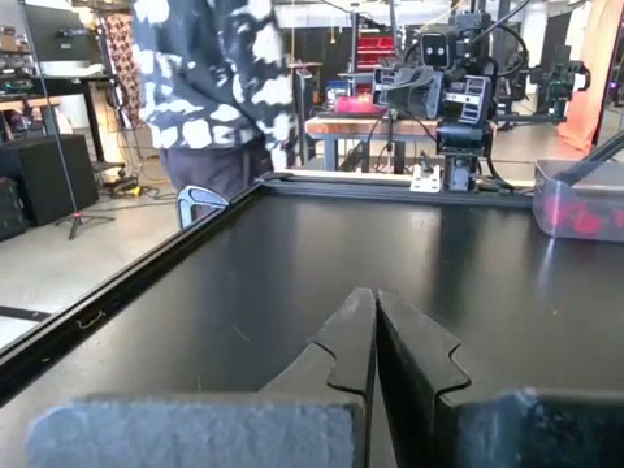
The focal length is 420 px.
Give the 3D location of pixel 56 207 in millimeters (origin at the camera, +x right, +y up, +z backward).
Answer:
(-1841, 191, -3153)

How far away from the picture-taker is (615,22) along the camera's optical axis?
131.29 inches

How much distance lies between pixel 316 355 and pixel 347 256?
466 millimetres

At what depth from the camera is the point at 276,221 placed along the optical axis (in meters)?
0.66

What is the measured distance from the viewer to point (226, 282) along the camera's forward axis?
48.5 cm

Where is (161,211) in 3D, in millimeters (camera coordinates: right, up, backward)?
(-1133, 171, -3275)

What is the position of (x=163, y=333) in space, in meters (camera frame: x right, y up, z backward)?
(-0.137, -0.092, -0.398)

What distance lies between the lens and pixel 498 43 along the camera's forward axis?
23.82 inches

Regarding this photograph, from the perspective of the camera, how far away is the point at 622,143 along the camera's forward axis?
1.983 ft

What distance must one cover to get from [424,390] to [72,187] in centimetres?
368.1

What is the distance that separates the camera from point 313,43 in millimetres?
4636

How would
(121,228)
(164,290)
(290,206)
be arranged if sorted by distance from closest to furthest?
1. (164,290)
2. (290,206)
3. (121,228)

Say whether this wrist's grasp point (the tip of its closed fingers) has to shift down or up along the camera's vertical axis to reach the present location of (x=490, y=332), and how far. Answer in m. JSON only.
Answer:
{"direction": "down", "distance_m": 0.070}

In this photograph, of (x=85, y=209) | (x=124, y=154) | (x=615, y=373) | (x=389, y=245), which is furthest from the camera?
(x=124, y=154)

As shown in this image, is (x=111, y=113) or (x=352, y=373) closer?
(x=352, y=373)

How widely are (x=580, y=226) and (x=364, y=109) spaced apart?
135.8 cm

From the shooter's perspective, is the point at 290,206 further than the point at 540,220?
Yes

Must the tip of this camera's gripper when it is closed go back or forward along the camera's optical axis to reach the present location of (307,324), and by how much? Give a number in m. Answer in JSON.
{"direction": "forward", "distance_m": 0.291}

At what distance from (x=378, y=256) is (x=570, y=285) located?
218 millimetres

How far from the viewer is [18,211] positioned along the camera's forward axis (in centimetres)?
294.2

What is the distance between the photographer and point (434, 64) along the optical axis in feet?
1.81

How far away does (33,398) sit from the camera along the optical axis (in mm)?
327

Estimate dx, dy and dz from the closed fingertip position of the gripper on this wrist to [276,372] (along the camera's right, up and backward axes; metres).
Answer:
(-0.045, -0.091, -0.231)

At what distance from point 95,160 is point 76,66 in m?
0.81

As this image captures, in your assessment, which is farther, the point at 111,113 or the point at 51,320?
the point at 111,113

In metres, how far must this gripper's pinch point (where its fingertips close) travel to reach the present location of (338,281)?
0.37

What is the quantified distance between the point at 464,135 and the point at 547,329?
0.38 m
